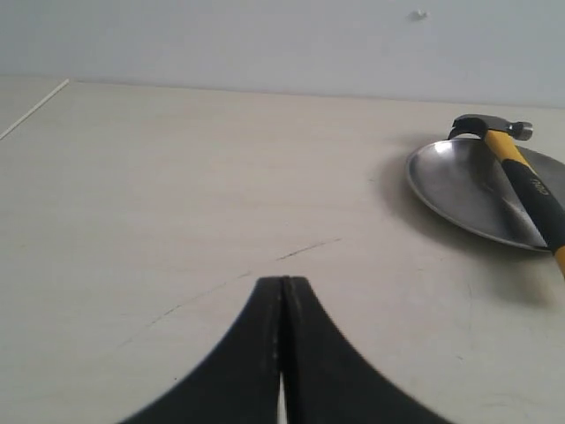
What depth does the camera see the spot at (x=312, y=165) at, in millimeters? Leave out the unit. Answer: 506
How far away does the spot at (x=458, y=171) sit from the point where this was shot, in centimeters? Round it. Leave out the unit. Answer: 51
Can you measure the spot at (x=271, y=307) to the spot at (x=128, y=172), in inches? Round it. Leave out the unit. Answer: 17
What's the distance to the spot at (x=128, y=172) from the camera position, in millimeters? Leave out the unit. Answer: 479
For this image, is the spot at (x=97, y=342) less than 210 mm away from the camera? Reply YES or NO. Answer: NO
